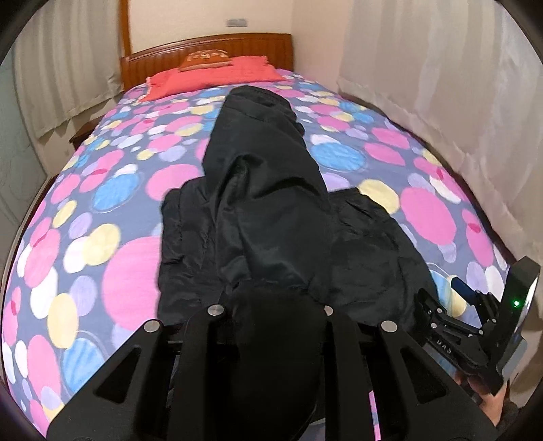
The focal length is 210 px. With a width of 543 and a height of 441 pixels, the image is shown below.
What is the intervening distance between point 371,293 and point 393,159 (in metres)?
0.446

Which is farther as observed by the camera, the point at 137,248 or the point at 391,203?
the point at 391,203

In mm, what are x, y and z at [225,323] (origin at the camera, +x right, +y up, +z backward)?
(-18, -42, -74)

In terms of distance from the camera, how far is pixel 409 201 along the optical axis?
398mm

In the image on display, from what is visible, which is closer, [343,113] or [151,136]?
[151,136]

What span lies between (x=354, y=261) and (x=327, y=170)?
260 millimetres

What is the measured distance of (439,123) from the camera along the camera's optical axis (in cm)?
48.1

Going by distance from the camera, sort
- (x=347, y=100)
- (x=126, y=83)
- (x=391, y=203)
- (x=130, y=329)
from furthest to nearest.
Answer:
(x=126, y=83) > (x=347, y=100) > (x=391, y=203) > (x=130, y=329)

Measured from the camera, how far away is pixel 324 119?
26.89 inches

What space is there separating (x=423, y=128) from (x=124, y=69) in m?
2.012

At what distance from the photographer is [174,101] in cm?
90.5

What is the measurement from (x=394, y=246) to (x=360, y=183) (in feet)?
0.649

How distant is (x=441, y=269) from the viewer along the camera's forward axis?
0.289 metres

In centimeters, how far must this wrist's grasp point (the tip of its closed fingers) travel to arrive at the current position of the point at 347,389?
9.4

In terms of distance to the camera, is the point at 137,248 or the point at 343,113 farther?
the point at 343,113

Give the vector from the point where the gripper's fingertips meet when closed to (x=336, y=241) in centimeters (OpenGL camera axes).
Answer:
(9.6, 0.0, -16.6)

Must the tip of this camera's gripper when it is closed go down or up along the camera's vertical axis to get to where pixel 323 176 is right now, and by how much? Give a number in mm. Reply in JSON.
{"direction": "up", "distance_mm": 128}

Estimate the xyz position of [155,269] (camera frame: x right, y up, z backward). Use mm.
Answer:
(-185, -82, -288)

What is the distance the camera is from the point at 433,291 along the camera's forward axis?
0.717 feet

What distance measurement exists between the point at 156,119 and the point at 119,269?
0.723 meters

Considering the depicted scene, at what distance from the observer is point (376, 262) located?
10.28 inches

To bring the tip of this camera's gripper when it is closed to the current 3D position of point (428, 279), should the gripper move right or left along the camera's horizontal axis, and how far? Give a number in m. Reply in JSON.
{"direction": "right", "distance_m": 0.231}

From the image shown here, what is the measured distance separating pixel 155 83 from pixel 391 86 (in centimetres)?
149.6

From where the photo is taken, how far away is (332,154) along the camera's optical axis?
51.1cm

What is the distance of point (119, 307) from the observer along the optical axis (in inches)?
9.03

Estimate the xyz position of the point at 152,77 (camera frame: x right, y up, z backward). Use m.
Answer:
(-0.897, 1.059, -1.103)

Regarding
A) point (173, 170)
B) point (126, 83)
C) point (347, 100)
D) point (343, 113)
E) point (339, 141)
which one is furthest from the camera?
point (126, 83)
